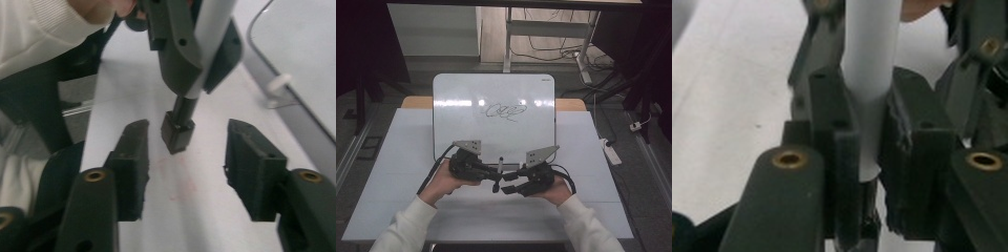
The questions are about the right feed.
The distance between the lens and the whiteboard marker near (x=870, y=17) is 8.8cm.
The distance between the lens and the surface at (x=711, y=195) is 21.8cm.
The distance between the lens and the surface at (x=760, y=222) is 6.2cm.
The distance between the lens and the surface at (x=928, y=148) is 8.3cm.
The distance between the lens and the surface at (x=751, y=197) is 6.7cm.
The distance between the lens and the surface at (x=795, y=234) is 6.0cm.
